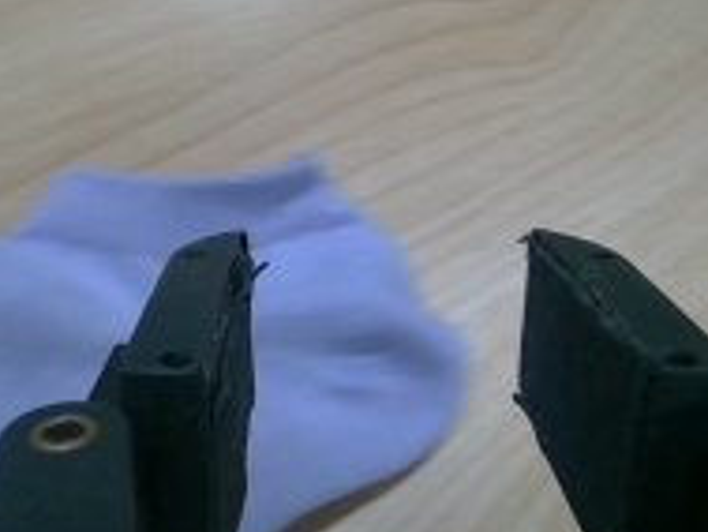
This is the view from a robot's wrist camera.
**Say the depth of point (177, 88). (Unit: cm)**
19.7 cm

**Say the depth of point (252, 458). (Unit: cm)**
14.6 cm

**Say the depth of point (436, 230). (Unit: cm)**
18.6 cm

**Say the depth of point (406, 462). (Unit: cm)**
15.3 cm

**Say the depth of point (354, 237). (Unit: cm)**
17.5 cm

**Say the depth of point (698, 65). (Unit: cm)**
22.3 cm

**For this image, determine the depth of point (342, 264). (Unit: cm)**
17.0 cm

